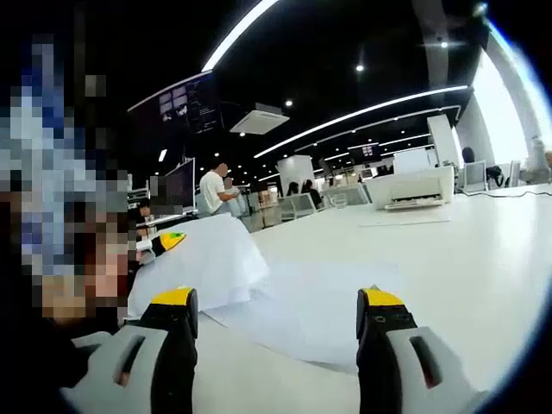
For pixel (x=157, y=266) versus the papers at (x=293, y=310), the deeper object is pixel (x=157, y=266).
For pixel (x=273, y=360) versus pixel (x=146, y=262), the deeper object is pixel (x=146, y=262).
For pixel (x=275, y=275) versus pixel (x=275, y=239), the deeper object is pixel (x=275, y=239).
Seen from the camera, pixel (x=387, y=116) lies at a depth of 388.6 centimetres.
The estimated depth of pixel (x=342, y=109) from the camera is 356.3 centimetres.
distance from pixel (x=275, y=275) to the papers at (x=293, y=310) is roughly 11.7 centimetres
